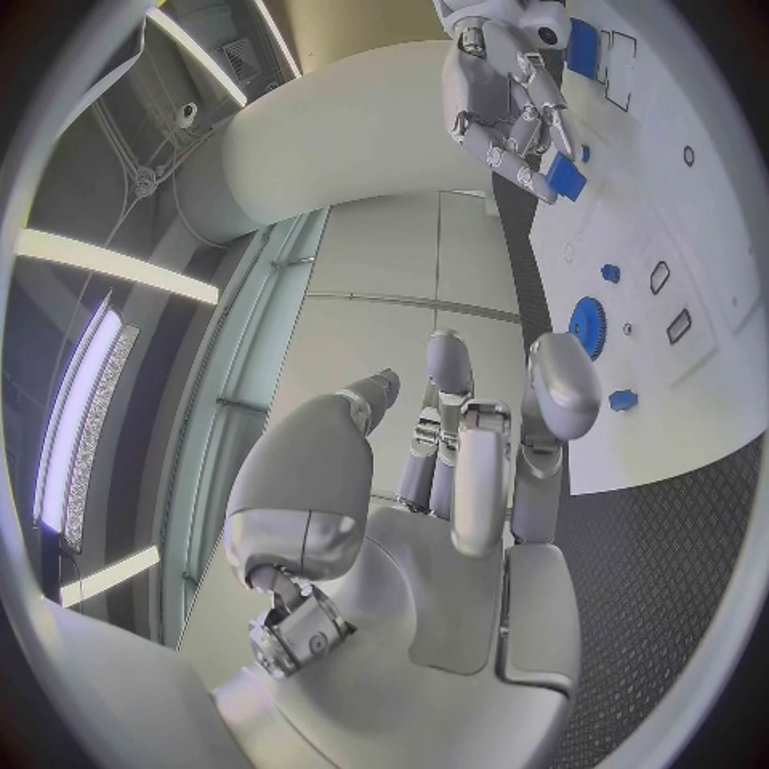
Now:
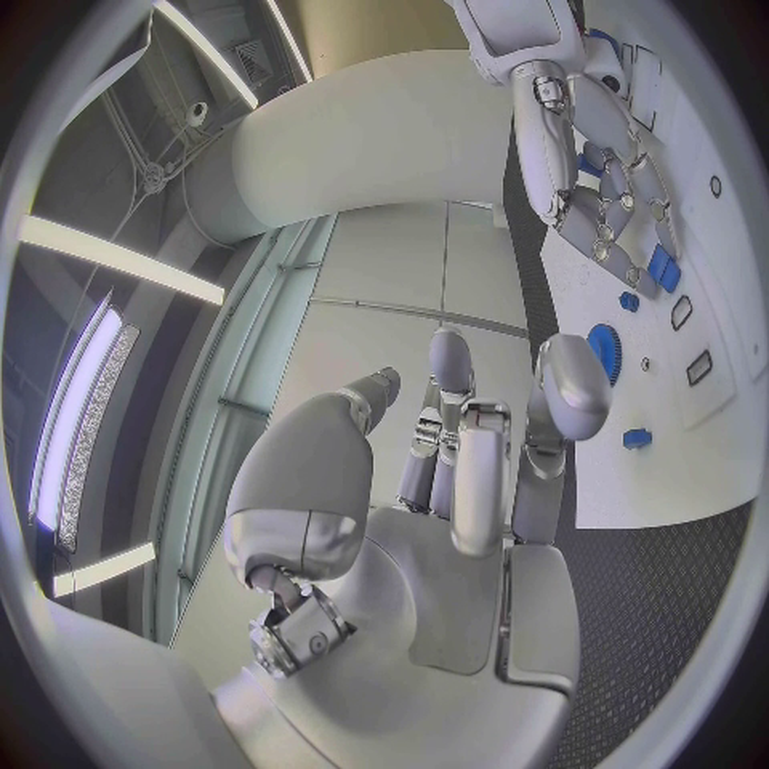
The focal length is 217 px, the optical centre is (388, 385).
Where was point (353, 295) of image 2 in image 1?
[347, 288]
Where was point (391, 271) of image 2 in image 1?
[385, 263]
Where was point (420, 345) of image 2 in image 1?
[415, 334]
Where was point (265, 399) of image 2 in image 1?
[263, 396]
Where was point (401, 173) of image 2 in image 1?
[392, 165]
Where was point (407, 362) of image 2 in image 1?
[403, 354]
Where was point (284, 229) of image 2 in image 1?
[276, 226]
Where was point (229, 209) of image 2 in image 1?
[221, 208]
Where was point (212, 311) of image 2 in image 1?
[207, 311]
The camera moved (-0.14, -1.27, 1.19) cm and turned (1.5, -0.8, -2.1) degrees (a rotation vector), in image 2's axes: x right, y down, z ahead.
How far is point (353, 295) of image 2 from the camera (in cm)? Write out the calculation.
Same point in image 1: (347, 288)
Lens distortion: too large to triangulate
Depth ≈ 141.0 cm
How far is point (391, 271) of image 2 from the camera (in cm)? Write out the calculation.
Same point in image 1: (385, 263)
Lens distortion: too large to triangulate
Depth ≈ 144.5 cm
